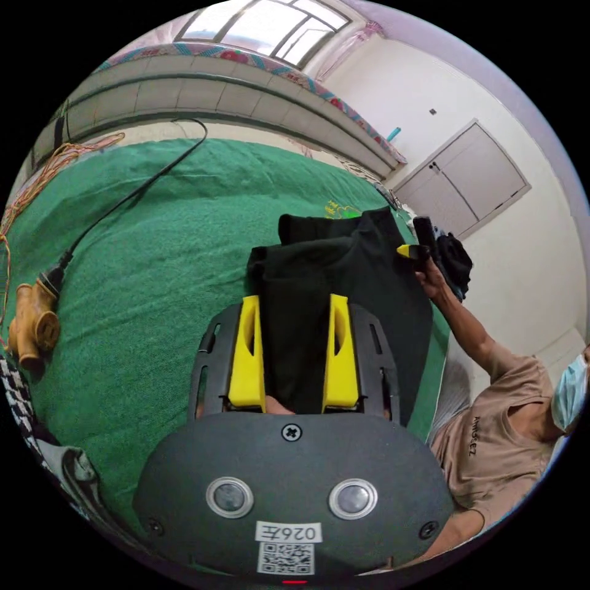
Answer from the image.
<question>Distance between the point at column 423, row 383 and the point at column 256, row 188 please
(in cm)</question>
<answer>That's roughly 46.2 cm.</answer>
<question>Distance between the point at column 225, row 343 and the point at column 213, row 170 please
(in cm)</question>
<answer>That's roughly 26.6 cm.</answer>
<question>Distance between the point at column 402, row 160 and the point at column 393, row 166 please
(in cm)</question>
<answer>That's roughly 16.7 cm.</answer>
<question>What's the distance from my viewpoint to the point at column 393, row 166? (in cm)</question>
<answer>167.7 cm, roughly.</answer>
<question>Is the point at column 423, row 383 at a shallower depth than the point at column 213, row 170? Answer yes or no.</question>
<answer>No.</answer>
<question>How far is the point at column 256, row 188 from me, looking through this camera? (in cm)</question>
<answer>24.4 cm or so.</answer>
